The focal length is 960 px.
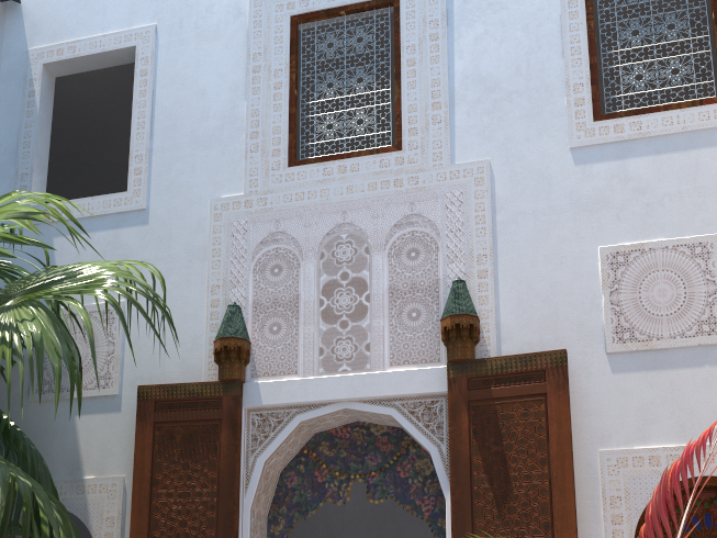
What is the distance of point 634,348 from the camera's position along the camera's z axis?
461 cm

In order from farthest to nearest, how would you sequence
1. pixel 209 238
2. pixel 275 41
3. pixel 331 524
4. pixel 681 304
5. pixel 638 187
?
1. pixel 331 524
2. pixel 275 41
3. pixel 209 238
4. pixel 638 187
5. pixel 681 304

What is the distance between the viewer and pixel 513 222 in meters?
5.03

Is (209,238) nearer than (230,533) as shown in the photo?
No

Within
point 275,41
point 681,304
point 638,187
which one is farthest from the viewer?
point 275,41

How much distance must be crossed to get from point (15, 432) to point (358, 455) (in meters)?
1.76

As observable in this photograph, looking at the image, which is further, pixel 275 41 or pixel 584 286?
pixel 275 41

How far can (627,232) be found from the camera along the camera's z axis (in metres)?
4.85

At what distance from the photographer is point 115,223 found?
5.66 meters

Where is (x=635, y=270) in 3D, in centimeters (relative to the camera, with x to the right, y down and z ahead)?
(133, 2, 476)

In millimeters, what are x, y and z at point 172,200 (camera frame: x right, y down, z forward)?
(-1065, -386, 5617)

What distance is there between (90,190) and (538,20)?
4.83m

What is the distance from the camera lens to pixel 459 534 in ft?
14.4

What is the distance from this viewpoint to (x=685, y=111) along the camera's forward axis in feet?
16.5

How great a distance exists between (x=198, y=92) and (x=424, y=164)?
149 cm

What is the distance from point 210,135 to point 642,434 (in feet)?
9.66

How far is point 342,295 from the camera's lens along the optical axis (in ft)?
16.7

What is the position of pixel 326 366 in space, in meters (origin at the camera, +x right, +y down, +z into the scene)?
(-0.16, 0.50, 4.97)

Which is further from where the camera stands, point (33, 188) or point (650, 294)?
point (33, 188)

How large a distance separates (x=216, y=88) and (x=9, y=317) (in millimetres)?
2377

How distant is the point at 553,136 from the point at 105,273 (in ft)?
7.97

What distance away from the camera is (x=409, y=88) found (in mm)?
5488

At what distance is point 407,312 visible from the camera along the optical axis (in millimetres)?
4969
